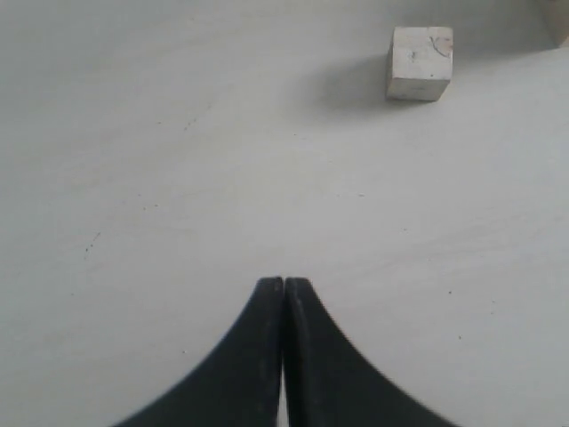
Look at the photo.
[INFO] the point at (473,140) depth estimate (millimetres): 329
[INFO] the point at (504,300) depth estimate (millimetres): 305
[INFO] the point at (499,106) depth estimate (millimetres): 332
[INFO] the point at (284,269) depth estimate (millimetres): 327
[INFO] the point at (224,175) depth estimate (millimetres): 347
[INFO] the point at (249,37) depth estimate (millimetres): 368
